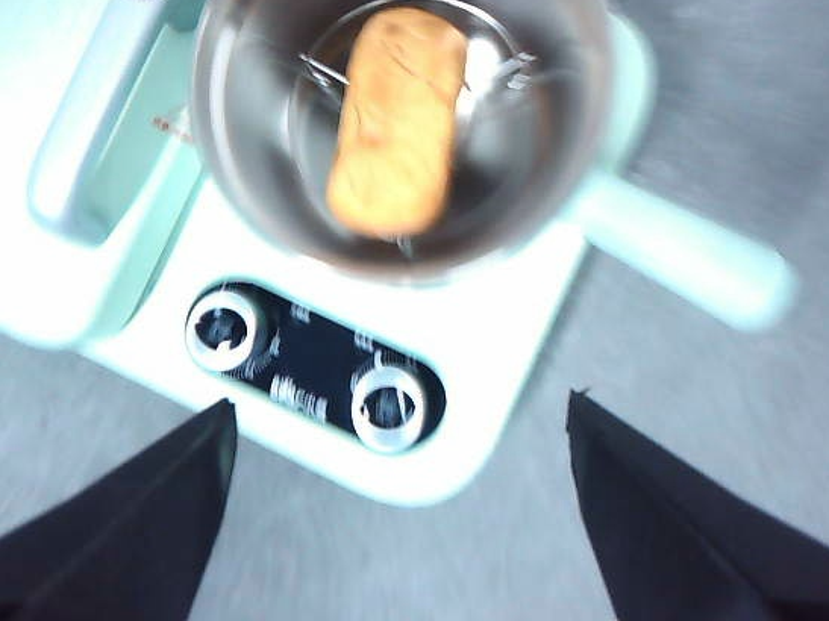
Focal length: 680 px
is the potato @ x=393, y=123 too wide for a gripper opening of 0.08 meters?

Nope

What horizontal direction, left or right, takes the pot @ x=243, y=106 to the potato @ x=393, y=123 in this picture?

Right

